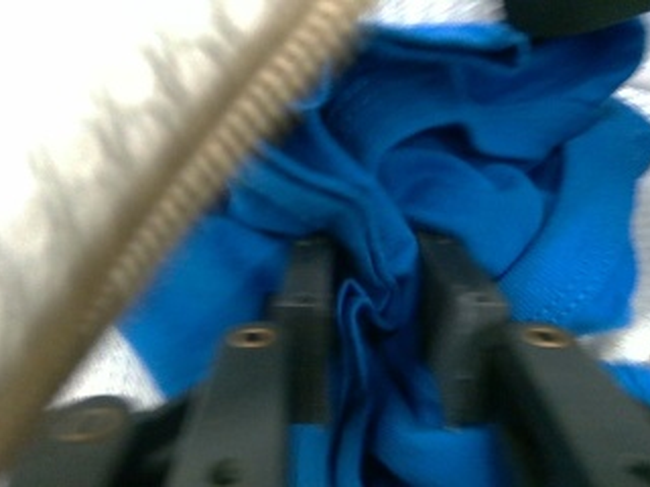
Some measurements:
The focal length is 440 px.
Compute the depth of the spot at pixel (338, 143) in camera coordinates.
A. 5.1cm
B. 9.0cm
B

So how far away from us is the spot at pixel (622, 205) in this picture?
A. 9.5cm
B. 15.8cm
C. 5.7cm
A

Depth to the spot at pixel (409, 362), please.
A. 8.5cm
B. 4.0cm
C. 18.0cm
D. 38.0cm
A

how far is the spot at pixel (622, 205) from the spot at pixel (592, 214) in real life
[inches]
0.3in.

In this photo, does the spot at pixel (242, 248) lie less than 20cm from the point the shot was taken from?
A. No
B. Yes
B

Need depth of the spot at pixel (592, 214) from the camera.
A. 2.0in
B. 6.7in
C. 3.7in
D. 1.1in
C

